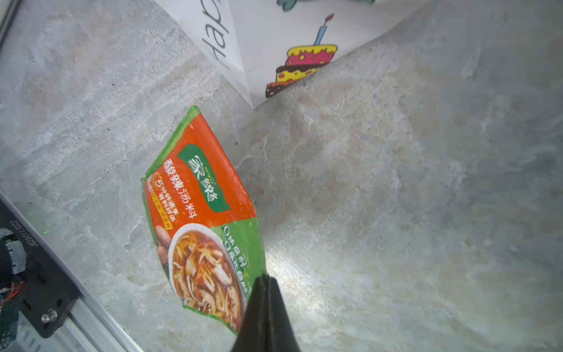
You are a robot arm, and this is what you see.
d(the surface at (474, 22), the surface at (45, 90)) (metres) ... 0.416
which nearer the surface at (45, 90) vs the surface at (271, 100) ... surface at (271, 100)
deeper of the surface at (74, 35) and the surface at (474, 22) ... surface at (74, 35)
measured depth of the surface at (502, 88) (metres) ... 0.141
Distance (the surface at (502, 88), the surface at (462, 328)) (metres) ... 0.168
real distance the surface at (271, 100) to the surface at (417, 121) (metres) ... 0.117
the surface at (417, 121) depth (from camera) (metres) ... 0.153
